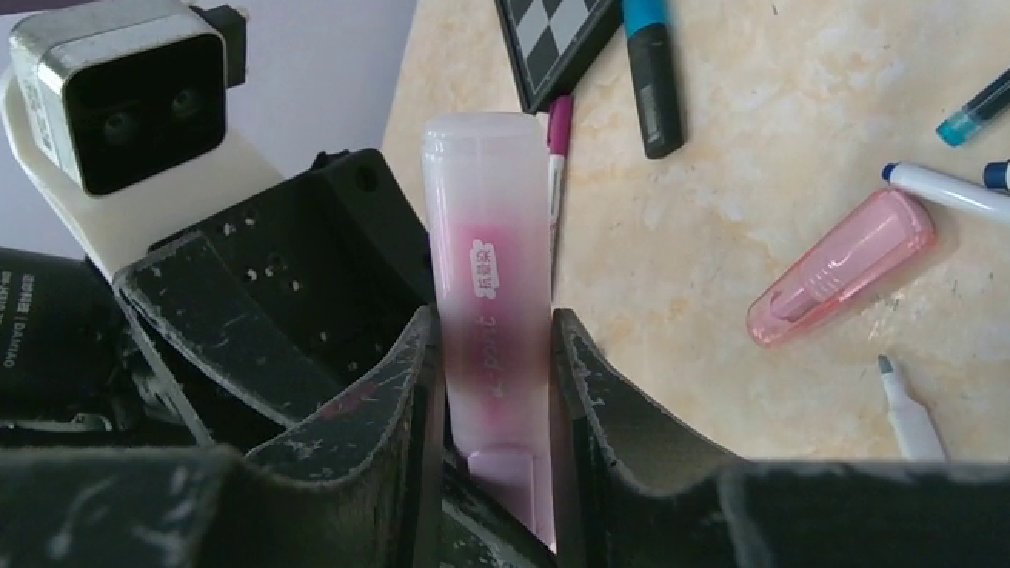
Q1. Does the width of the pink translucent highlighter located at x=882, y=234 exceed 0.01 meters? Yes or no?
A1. yes

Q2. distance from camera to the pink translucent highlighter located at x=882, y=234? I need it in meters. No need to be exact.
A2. 0.24 meters

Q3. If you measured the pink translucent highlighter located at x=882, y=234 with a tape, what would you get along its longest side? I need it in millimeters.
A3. 84 millimeters

